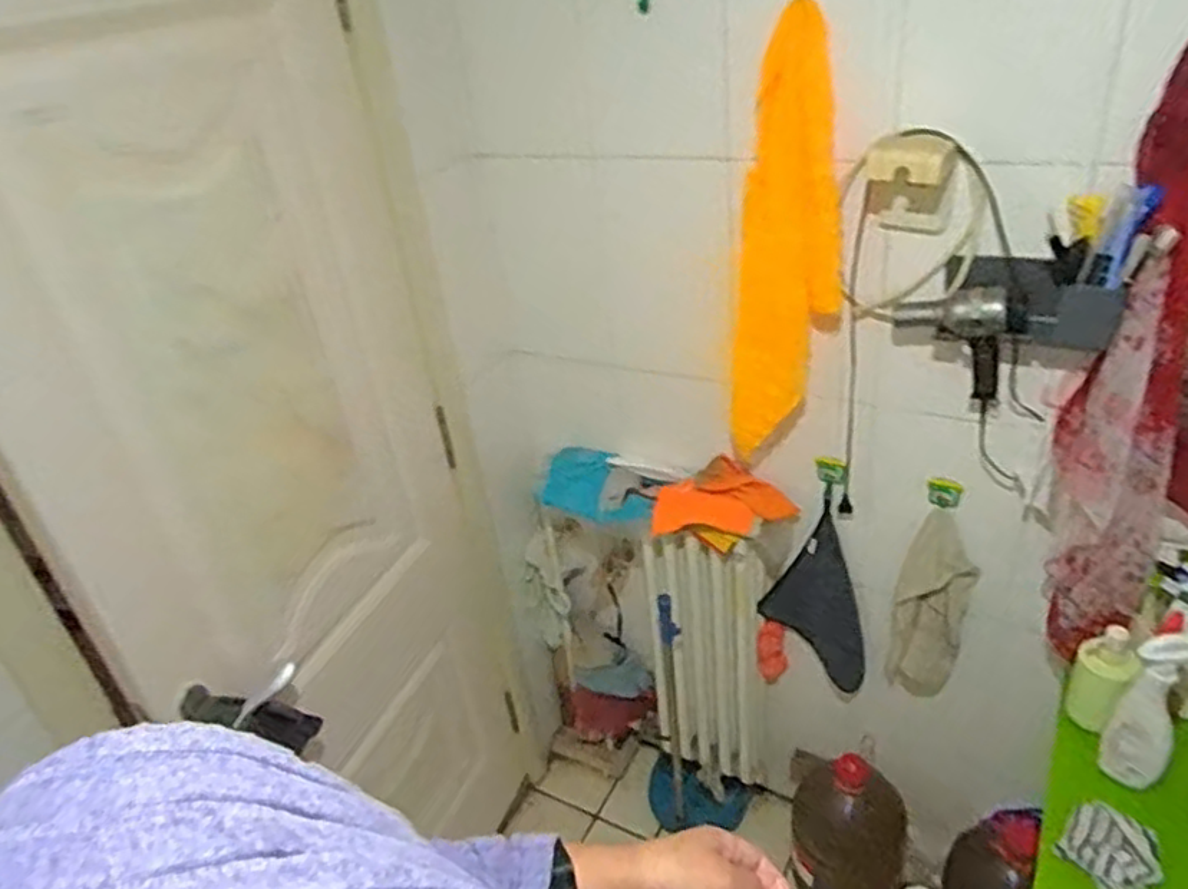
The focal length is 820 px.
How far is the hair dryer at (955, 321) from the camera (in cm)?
122.0
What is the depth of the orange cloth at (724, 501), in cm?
156.4
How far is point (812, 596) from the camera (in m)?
1.616
